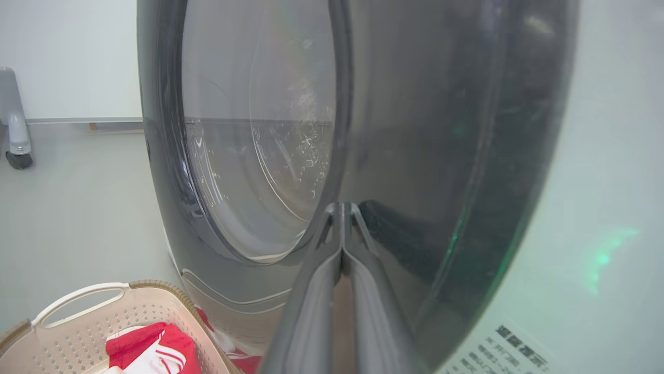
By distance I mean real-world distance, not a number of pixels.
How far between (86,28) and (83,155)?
1.257ft

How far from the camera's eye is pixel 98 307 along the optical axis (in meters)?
0.329

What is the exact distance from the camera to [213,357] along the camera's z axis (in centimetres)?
34.9

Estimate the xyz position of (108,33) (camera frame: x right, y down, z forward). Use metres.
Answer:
(-0.665, -0.524, 0.720)

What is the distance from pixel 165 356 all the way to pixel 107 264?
1.012ft

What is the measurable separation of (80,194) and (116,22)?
519mm

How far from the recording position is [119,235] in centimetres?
60.2

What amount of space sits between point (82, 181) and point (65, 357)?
612mm

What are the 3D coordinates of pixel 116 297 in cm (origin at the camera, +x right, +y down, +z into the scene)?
(-29.8, 12.3, 34.6)

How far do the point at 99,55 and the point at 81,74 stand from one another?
7.9cm

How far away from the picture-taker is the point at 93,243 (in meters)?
0.562

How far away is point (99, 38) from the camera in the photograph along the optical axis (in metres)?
0.714

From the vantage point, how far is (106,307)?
13.29 inches

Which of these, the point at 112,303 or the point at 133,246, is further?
the point at 133,246

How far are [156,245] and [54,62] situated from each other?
634 mm

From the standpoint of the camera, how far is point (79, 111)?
30.30 inches

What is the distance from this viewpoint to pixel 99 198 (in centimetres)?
68.2

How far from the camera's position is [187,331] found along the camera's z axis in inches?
15.30

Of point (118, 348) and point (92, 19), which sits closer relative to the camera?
point (118, 348)

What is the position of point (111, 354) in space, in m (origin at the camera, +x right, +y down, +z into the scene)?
(-0.307, 0.202, 0.342)
